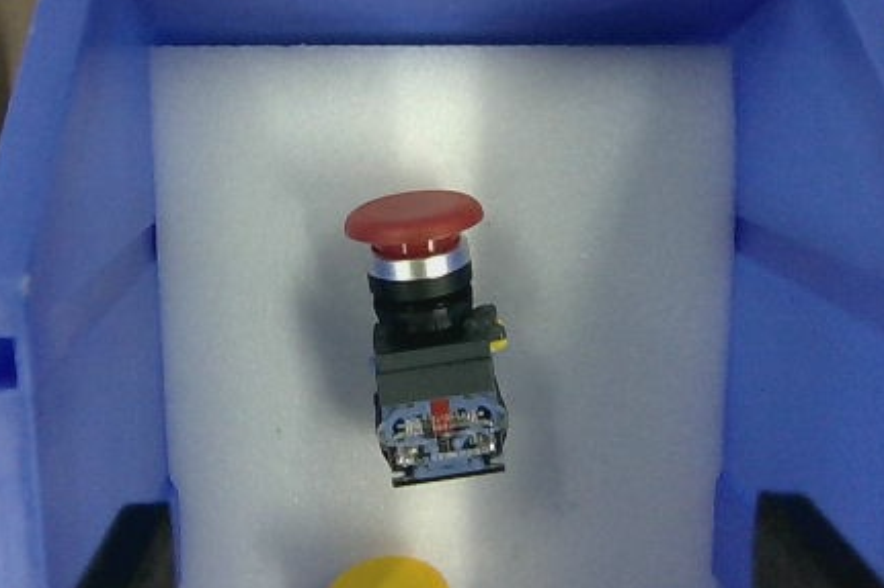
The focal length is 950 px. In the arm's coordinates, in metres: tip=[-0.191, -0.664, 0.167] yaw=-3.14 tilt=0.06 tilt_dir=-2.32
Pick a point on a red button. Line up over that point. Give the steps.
Red button: at (409, 224)
Spot straight below the gripper: (418, 366)
Error right in the picture ≈ -0.002 m
Error up in the picture ≈ 0.039 m
Picture right, in the arm's axes = (cos(yaw), sin(yaw)) = (cos(-3.14), sin(-3.14)) = (-1.000, -0.002)
Picture up, in the arm's axes = (-sin(yaw), cos(yaw)) = (0.002, -1.000)
Move = error right × picture right + error up × picture up = -0.002 × (-1.000, -0.002) + 0.039 × (0.002, -1.000) = (0.002, -0.039) m
Goal = tip + move = (-0.191, -0.664) + (0.002, -0.039) = (-0.189, -0.703) m
Distance to move = √(0.002² + (-0.039)²) = 0.039 m
Lined up already (within 0.02 m)? 0.039 ≥ 0.02, so no
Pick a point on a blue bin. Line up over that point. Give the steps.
Blue bin: at (878, 265)
Spot straight below the gripper: (418, 366)
Error right in the picture ≈ 0.100 m
Error up in the picture ≈ 0.033 m
Picture right, in the arm's axes = (cos(yaw), sin(yaw)) = (cos(-3.14), sin(-3.14)) = (-1.000, -0.002)
Picture up, in the arm's axes = (-sin(yaw), cos(yaw)) = (0.002, -1.000)
Move = error right × picture right + error up × picture up = 0.100 × (-1.000, -0.002) + 0.033 × (0.002, -1.000) = (-0.100, -0.033) m
Goal = tip + move = (-0.191, -0.664) + (-0.100, -0.033) = (-0.291, -0.697) m
Distance to move = √((-0.100)² + (-0.033)²) = 0.105 m
Lined up already (within 0.02 m)? 0.105 ≥ 0.02, so no
